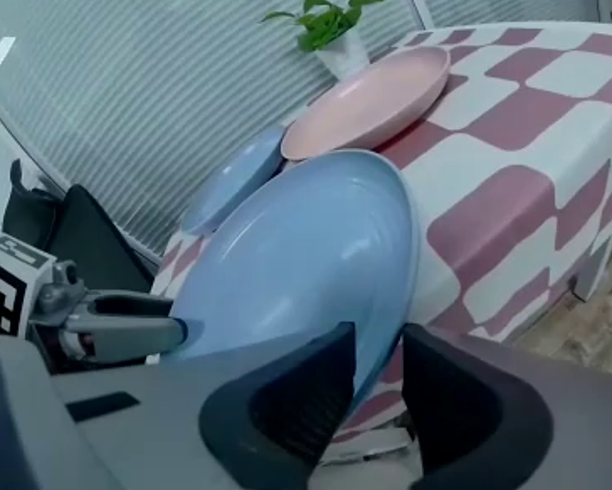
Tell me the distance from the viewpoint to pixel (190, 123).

61.6 centimeters.

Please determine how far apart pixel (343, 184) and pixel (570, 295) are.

88.9 centimeters.

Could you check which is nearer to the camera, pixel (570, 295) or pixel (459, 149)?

Pixel (459, 149).

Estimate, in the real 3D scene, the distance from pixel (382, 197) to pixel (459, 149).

8.4 centimeters.

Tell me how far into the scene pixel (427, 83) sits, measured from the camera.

24.3 centimeters.

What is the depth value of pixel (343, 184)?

20.2 centimeters.

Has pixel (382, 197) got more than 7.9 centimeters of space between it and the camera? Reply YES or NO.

YES.

